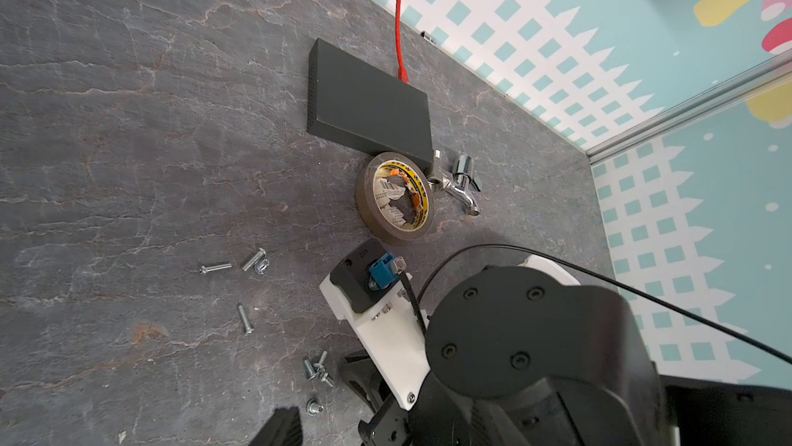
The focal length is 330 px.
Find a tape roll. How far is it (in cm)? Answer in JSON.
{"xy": [395, 198], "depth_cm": 38.5}
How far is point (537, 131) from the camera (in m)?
0.665
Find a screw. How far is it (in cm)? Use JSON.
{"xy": [520, 359], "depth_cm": 11.3}
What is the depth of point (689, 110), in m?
0.695
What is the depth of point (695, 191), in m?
0.674
